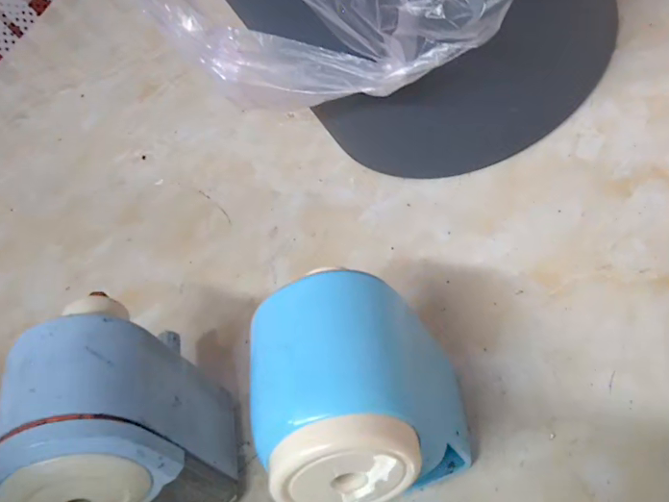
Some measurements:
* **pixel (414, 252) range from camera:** 343 millimetres
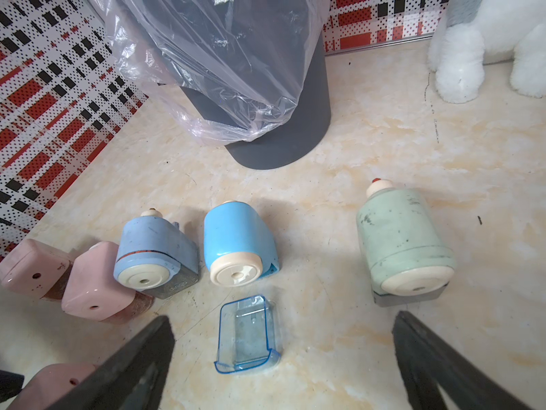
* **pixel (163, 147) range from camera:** 533 millimetres
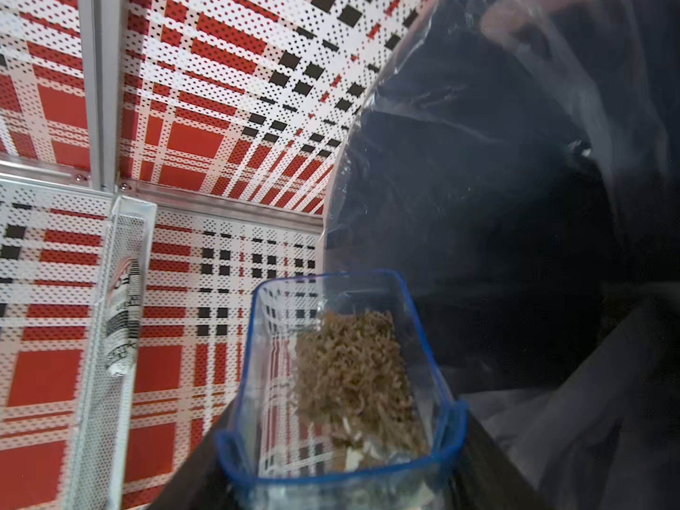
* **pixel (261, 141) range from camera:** 513 millimetres
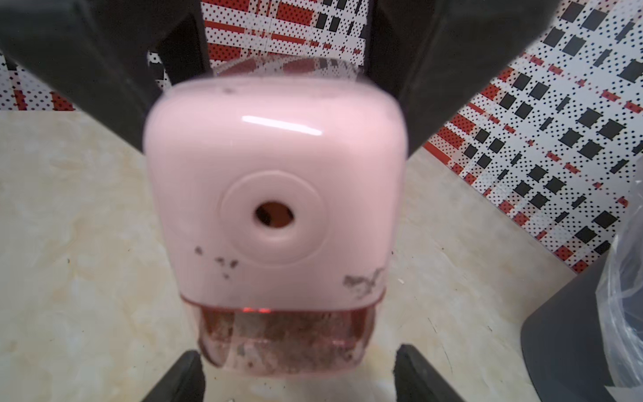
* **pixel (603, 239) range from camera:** 511 millimetres
